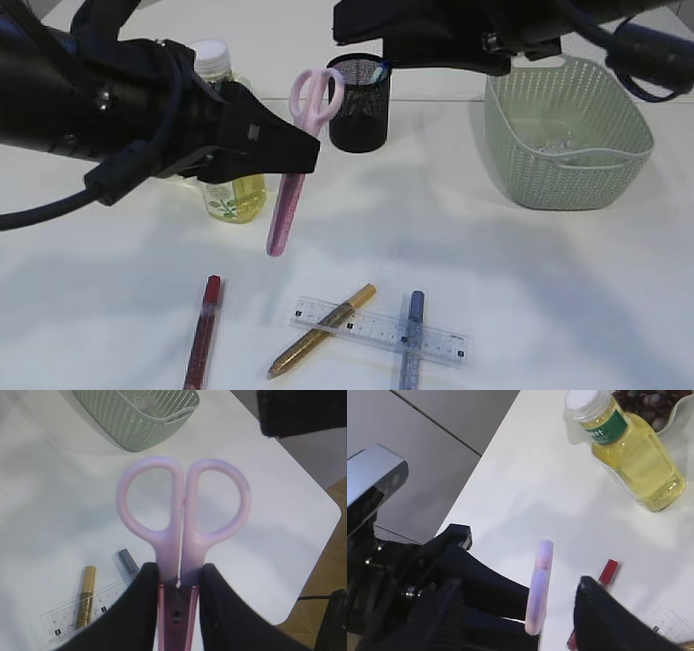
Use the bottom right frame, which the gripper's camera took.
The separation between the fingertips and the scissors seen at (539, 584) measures 3.1 cm.
